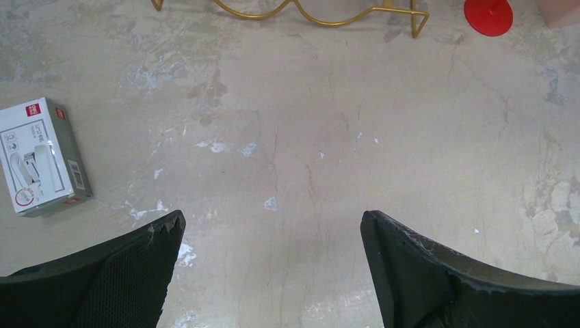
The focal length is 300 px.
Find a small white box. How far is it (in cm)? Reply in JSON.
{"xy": [45, 174], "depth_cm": 28.7}
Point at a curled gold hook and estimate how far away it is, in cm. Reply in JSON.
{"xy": [267, 15], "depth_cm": 37.9}
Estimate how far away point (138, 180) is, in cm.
32.9
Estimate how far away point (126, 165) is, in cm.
33.0
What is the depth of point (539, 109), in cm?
40.0
